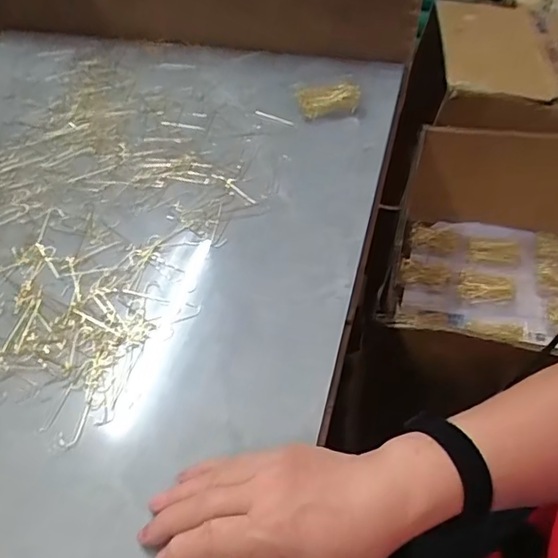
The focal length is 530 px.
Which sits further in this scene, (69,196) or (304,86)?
(304,86)

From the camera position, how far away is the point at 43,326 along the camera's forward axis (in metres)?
0.437

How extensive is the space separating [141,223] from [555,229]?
63.8 cm

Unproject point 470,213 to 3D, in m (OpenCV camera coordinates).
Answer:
(0.294, -0.100, 0.807)

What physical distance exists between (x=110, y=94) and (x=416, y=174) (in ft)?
1.400

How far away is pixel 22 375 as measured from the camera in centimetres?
40.7

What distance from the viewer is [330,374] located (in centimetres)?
40.0

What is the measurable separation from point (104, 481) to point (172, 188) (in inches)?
11.71

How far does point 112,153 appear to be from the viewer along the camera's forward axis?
583mm

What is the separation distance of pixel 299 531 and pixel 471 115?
67.5 cm

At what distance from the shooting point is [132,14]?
773mm

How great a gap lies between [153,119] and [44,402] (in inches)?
14.60

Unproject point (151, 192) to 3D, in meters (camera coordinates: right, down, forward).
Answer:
(-0.131, -0.089, 0.543)

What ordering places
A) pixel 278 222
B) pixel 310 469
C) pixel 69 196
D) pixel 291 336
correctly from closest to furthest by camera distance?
pixel 310 469 < pixel 291 336 < pixel 278 222 < pixel 69 196

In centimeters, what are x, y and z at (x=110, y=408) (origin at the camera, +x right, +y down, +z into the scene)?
(-12.4, 9.5, 38.8)

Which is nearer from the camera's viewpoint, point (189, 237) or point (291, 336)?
point (291, 336)

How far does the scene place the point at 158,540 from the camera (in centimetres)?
31.6

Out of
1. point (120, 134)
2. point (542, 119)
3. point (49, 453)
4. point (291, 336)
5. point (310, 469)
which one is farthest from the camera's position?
point (542, 119)

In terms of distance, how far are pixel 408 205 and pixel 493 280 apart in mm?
165

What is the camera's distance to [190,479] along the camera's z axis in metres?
0.337

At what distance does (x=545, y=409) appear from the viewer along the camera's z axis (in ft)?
1.160

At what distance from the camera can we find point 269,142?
0.578 meters

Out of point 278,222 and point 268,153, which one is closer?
point 278,222
